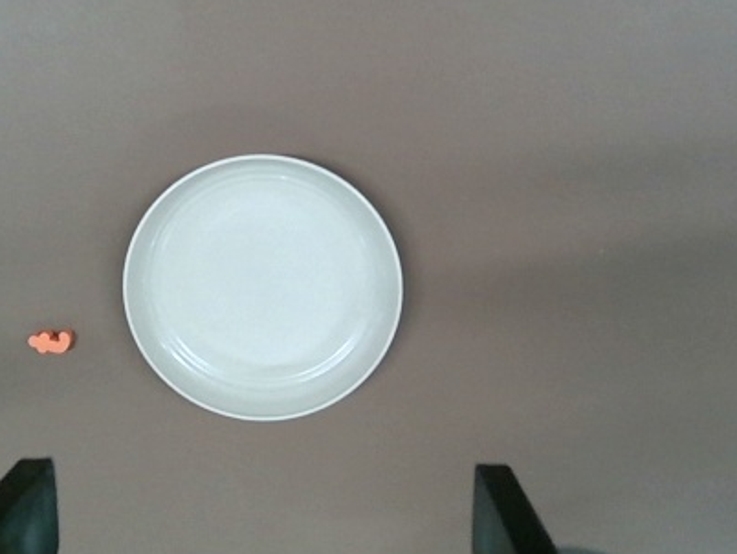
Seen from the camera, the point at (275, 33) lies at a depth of 472 mm.
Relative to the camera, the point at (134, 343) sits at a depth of 534 mm.
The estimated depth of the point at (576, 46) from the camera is 490 mm.
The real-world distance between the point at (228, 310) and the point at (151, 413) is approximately 107 mm.
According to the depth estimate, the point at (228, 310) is 527 mm from the camera.
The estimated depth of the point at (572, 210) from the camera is 525 mm.
